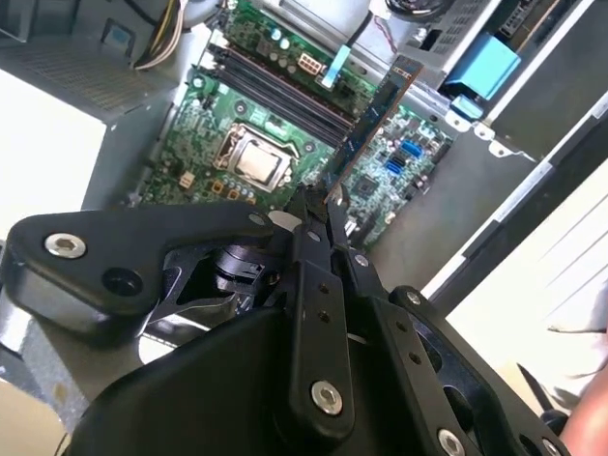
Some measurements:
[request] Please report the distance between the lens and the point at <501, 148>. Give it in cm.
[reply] 23.1 centimetres from the camera.
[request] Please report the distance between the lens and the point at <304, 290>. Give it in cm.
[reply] 8.8 centimetres from the camera.
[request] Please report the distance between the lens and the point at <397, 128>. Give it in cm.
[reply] 36.9 centimetres from the camera.
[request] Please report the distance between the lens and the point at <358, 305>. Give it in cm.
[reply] 10.3 centimetres from the camera.
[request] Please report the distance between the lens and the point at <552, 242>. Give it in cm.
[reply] 46.1 centimetres from the camera.
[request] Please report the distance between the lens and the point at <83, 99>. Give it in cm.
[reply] 23.5 centimetres from the camera.
